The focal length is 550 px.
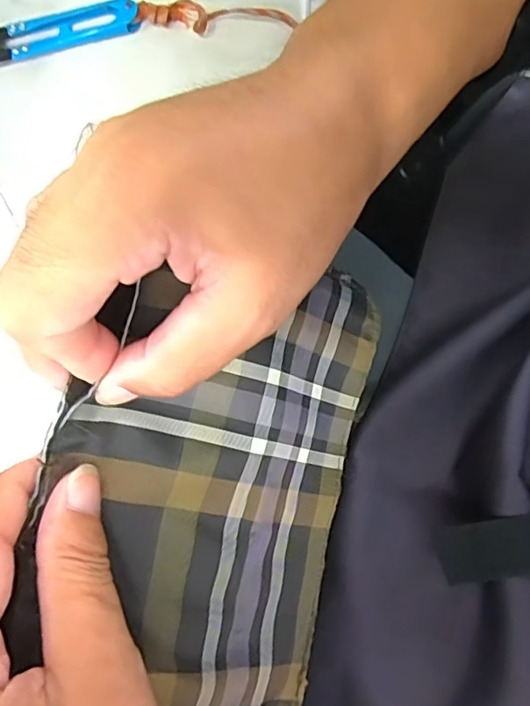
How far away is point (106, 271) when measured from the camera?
141 millimetres

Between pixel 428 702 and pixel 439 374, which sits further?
pixel 439 374

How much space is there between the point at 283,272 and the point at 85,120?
0.600 ft

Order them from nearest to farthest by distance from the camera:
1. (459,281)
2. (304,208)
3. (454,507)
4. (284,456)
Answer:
(304,208), (284,456), (454,507), (459,281)

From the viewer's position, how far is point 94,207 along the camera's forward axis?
0.133 meters

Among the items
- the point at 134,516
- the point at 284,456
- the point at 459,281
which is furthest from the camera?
the point at 459,281

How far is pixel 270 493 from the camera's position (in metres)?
0.223

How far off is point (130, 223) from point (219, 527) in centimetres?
12.5

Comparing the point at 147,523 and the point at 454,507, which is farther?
the point at 454,507

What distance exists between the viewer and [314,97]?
0.154 meters

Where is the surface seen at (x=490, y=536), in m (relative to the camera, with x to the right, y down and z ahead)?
(0.134, 0.109, 0.335)

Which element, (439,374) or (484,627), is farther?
(439,374)

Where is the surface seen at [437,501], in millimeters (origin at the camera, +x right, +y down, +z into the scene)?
(119, 103, 389)

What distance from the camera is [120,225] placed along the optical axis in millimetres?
135

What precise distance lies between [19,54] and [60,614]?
271 millimetres

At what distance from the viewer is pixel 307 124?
0.152 metres

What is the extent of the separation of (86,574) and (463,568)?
24.6cm

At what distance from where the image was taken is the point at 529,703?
0.311 metres

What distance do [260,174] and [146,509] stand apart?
12.2cm

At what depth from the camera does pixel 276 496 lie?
0.741 ft

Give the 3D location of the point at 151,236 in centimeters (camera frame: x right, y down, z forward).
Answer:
(-2.9, -2.9, 13.9)

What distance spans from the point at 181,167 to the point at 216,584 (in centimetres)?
15.2

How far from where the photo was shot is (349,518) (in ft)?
1.245
